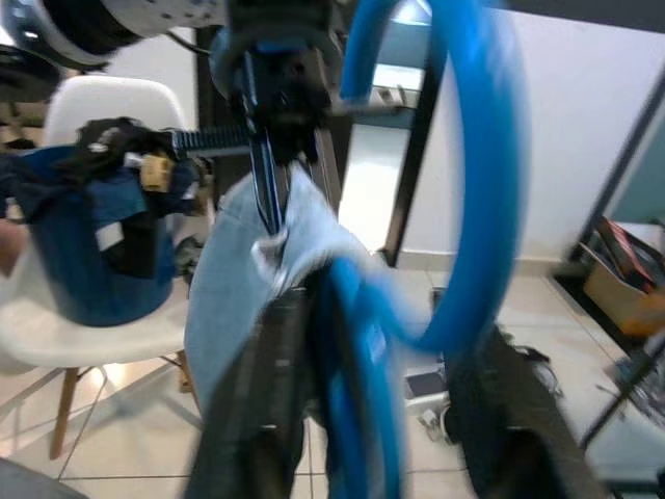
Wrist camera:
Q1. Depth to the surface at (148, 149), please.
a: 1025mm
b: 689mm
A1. b: 689mm

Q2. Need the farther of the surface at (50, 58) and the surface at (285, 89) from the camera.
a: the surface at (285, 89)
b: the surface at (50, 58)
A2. b: the surface at (50, 58)

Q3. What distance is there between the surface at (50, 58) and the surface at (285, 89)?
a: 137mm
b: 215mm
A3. b: 215mm

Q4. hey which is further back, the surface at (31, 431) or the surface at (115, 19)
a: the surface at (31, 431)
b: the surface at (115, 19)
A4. a: the surface at (31, 431)

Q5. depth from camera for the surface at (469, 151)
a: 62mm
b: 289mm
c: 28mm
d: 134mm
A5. a: 62mm

